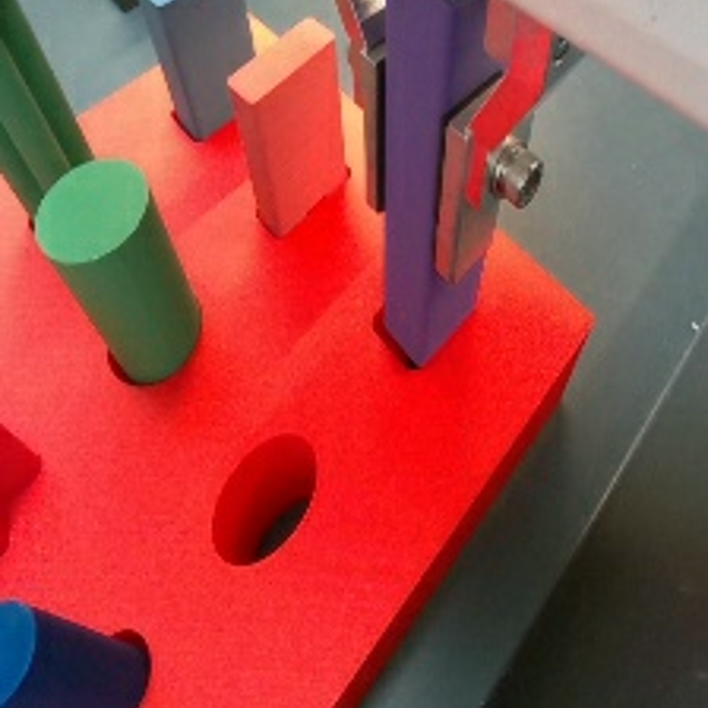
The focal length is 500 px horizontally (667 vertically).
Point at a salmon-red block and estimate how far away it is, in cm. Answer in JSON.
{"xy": [292, 128], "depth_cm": 18.2}
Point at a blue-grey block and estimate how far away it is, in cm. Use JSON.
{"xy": [197, 45], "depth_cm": 21.0}
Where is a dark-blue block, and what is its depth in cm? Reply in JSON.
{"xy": [58, 671], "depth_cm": 10.3}
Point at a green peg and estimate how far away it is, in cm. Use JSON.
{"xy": [115, 273], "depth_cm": 14.3}
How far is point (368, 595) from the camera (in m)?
0.146
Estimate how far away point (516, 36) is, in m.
0.092
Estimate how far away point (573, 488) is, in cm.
21.1
